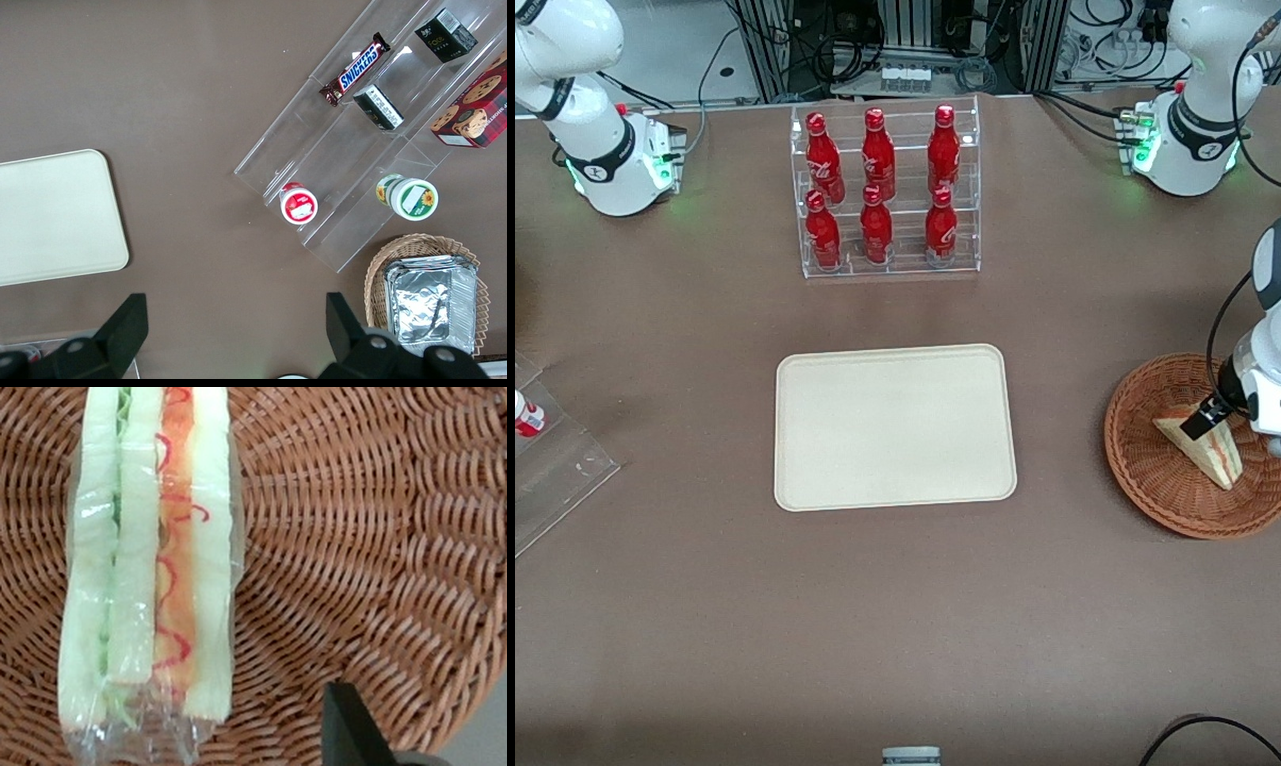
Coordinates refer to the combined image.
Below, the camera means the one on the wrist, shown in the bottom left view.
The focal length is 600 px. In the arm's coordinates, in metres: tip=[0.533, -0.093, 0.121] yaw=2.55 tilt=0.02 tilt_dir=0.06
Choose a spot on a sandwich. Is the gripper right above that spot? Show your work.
Sandwich: at (154, 537)
Where the gripper would land: (151, 691)
Error right in the picture ≈ 0.000 m
Error up in the picture ≈ 0.040 m
Picture right, in the arm's axes = (cos(yaw), sin(yaw)) = (cos(2.55), sin(2.55)) = (-0.830, 0.558)
Picture up, in the arm's axes = (-sin(yaw), cos(yaw)) = (-0.558, -0.830)
Move = error right × picture right + error up × picture up = 0.000 × (-0.830, 0.558) + 0.040 × (-0.558, -0.830) = (-0.022, -0.033) m
New position = tip + move = (0.533, -0.093) + (-0.022, -0.033) = (0.511, -0.126) m
Distance to move = √((-0.022)² + (-0.033)²) = 0.040 m
Lined up (within 0.02 m)? 0.040 ≥ 0.02, so no
